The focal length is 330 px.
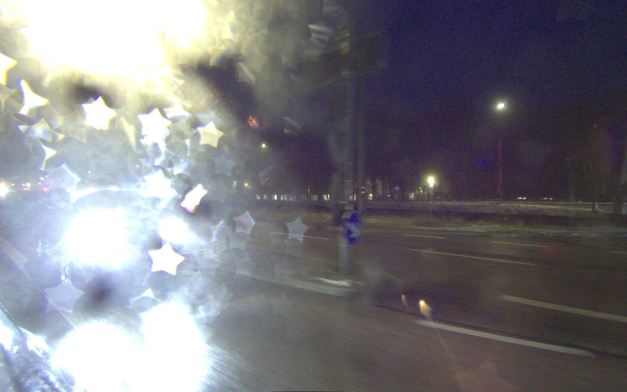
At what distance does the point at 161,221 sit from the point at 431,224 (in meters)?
11.7

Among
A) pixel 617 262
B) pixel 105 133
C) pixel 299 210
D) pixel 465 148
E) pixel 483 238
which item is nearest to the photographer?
pixel 617 262

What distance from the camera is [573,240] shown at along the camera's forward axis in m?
10.9

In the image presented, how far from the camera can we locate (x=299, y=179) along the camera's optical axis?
236ft

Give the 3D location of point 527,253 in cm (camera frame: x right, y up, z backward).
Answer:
(600, -156, -892)

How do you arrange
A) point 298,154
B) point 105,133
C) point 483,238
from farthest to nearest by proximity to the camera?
point 298,154 → point 105,133 → point 483,238

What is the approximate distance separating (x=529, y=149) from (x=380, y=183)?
20423mm

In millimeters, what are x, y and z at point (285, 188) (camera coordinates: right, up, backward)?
(-4828, 1323, -67049)

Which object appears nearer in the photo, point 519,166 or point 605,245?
point 605,245

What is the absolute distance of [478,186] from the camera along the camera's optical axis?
46.8 m

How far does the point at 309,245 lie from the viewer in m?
10.1

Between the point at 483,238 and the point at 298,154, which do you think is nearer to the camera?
the point at 483,238

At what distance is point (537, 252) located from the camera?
9004mm

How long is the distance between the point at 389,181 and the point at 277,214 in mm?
40622

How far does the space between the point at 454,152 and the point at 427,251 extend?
47.8 m

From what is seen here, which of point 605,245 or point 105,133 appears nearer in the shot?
point 605,245

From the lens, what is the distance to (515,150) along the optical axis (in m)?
47.9

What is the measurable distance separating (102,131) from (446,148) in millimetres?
55881

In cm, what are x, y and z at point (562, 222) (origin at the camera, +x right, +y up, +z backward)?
(1318, -138, -1691)

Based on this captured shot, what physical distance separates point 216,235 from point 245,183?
65.8 metres

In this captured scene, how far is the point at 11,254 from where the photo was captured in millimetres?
8399

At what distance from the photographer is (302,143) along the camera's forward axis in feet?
227

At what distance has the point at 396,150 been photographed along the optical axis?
207 ft
